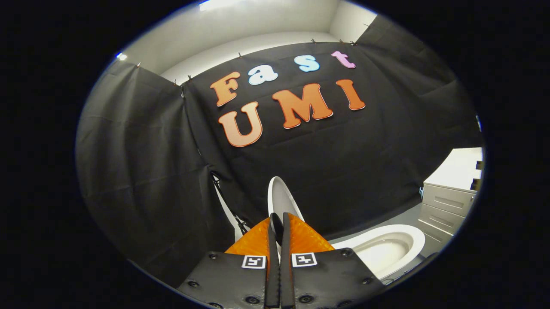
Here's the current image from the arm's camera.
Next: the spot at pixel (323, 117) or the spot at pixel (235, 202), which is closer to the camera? the spot at pixel (323, 117)
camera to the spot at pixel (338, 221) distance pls 38.0 inches
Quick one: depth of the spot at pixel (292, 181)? 37.6 inches
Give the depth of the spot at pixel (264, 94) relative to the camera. 36.0 inches
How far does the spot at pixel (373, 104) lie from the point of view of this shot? 34.1 inches
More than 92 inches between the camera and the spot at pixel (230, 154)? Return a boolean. false
